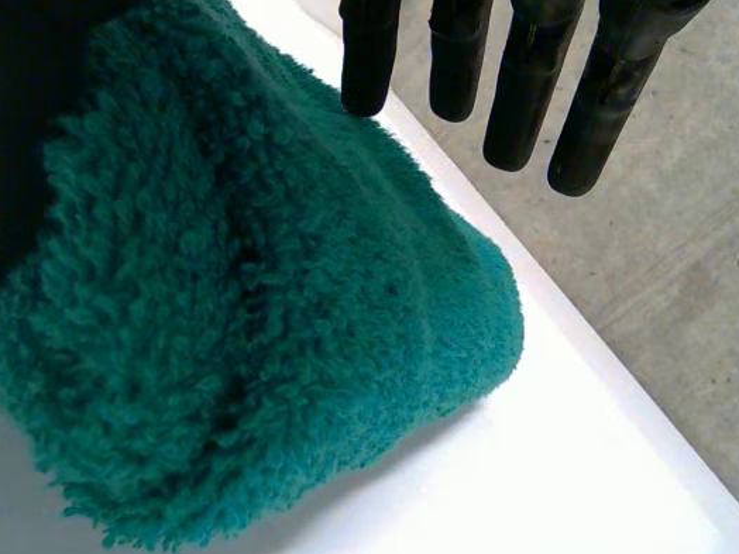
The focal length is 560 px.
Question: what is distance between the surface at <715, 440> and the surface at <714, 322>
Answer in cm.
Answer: 11.3 cm

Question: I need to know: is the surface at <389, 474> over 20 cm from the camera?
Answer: no

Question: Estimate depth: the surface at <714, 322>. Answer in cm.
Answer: 54.8 cm

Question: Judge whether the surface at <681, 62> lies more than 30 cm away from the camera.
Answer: yes

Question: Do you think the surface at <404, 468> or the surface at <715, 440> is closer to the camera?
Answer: the surface at <404, 468>

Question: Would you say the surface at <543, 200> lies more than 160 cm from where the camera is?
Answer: no

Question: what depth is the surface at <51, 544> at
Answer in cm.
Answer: 9.4 cm

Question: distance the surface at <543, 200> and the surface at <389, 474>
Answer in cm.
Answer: 56.2 cm

